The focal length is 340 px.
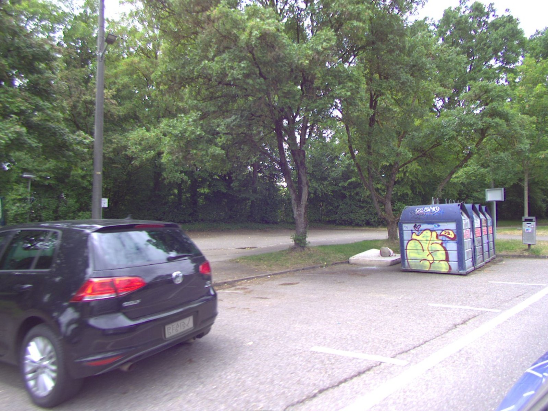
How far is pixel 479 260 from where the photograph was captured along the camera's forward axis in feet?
28.9

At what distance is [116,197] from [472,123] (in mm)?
22829

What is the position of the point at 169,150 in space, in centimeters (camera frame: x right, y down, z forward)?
(-280, -141, 905)

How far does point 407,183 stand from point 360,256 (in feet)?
53.1

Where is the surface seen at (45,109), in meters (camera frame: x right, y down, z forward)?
(-6.80, -2.75, 9.89)

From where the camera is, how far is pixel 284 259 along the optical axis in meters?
10.5

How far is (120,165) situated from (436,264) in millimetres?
21909

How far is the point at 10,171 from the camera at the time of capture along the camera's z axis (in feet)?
62.3

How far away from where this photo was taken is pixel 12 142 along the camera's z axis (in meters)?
8.69

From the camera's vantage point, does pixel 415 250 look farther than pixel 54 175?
No

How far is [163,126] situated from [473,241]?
8446mm

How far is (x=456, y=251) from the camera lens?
8.17m

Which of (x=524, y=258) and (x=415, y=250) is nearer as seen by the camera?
(x=415, y=250)

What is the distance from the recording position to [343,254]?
1150 centimetres

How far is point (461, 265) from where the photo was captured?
26.5ft

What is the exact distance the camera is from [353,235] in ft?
68.7

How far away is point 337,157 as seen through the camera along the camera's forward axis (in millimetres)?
31524

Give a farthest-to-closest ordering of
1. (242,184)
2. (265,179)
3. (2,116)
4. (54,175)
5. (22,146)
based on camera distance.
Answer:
(265,179) → (242,184) → (54,175) → (2,116) → (22,146)

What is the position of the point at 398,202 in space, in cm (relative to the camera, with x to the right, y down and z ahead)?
(937, -18, 2596)

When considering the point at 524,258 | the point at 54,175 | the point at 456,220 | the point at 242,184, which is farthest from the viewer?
the point at 242,184

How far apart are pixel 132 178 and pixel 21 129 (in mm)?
16158

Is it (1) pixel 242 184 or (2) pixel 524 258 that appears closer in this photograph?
(2) pixel 524 258

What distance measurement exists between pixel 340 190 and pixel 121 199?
55.4 ft
